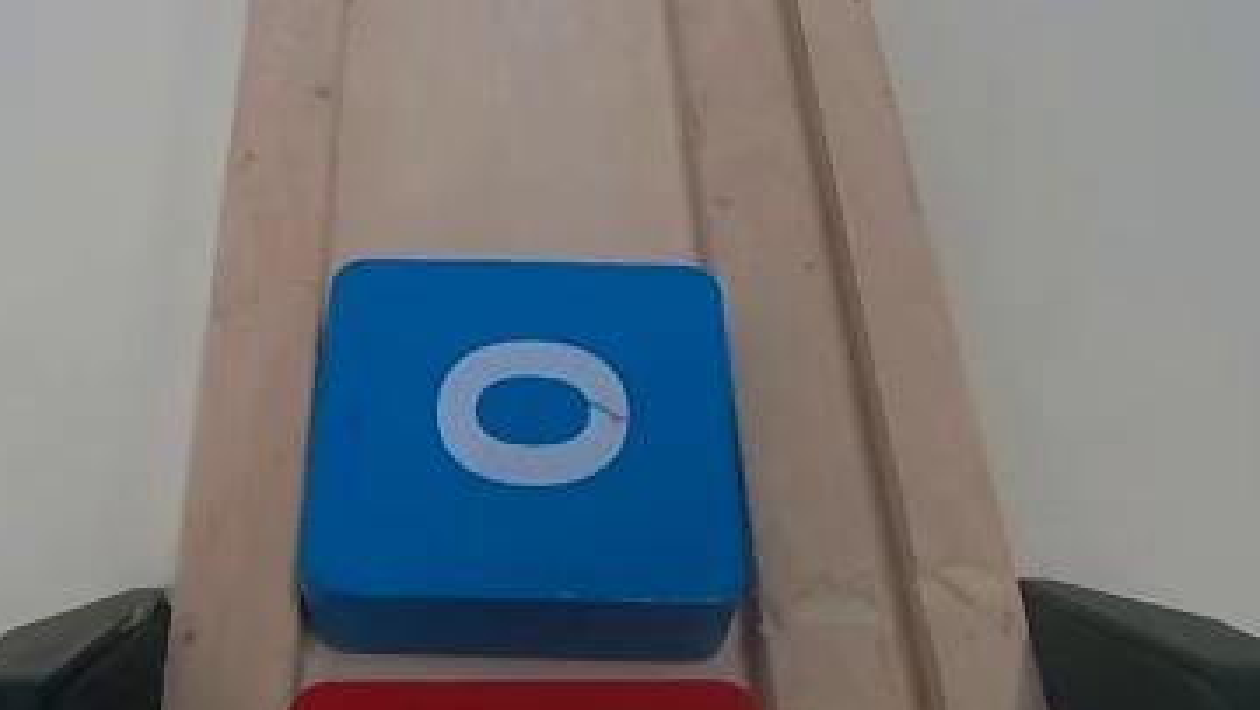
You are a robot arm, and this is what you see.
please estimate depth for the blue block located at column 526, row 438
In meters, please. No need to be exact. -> 0.10 meters.
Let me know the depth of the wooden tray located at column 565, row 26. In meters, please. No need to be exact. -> 0.14 meters.
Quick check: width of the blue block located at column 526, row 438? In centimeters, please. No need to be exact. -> 3 centimeters.
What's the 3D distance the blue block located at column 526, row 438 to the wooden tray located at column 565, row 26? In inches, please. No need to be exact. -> 2 inches.
